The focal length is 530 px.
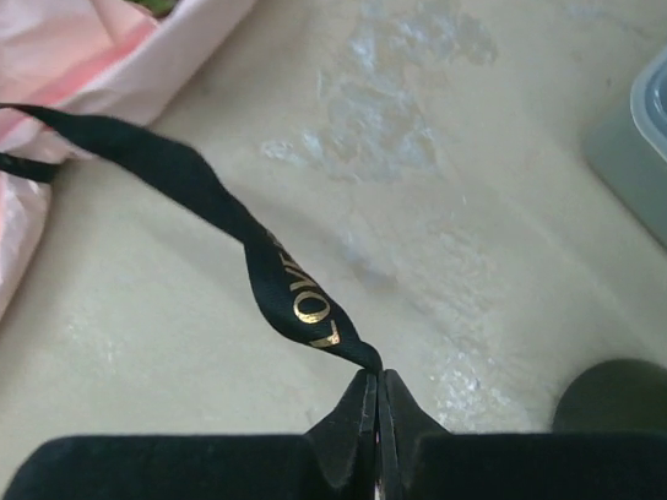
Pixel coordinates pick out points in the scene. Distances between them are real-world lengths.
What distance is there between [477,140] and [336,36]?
0.118 meters

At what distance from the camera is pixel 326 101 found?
1.179 ft

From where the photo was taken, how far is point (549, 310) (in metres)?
0.347

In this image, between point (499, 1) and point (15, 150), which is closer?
point (15, 150)

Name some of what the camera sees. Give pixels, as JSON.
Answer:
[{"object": "black gold-lettered ribbon", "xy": [289, 297]}]

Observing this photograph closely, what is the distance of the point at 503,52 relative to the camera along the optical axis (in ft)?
1.155

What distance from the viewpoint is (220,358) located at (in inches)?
14.24

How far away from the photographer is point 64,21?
306 millimetres

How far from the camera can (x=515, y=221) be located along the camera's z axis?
13.76 inches

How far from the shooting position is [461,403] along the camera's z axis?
35.0 cm

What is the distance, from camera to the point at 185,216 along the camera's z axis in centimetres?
36.5

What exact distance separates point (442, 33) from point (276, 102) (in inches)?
4.78

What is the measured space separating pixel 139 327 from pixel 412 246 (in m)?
0.189

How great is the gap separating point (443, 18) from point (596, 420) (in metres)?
0.275

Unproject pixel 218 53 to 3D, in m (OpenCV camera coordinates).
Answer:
(-0.076, -0.132, 0.365)

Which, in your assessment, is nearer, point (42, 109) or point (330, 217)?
point (42, 109)

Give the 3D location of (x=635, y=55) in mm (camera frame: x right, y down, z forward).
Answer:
(208, -134, 346)
